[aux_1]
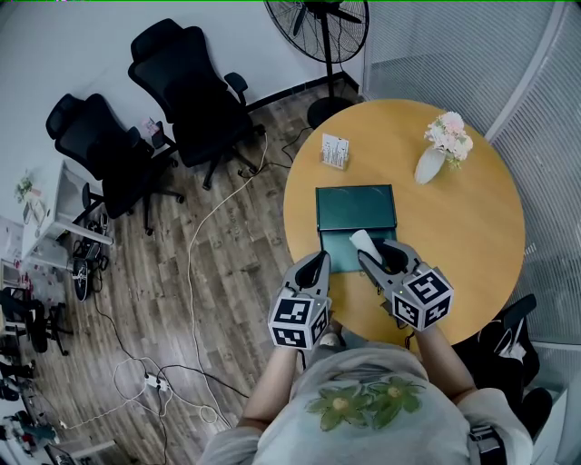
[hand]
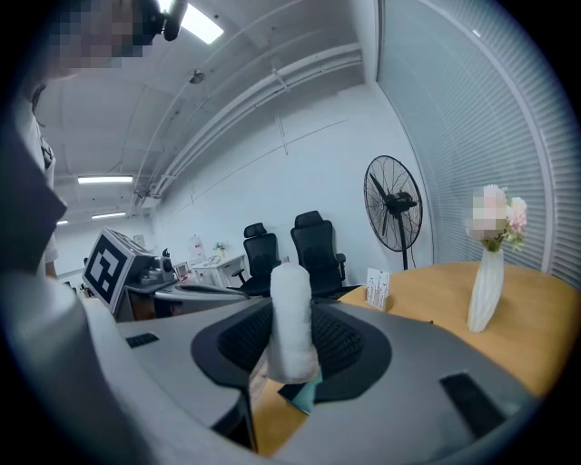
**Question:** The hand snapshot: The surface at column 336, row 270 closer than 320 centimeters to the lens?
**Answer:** Yep.

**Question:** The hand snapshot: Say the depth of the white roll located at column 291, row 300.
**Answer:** ~10 centimeters.

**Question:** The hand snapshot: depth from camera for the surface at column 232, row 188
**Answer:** ~228 centimeters.

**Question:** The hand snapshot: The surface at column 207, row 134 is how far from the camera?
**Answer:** ~175 centimeters.

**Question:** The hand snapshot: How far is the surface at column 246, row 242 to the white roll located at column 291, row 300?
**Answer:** ~213 centimeters.

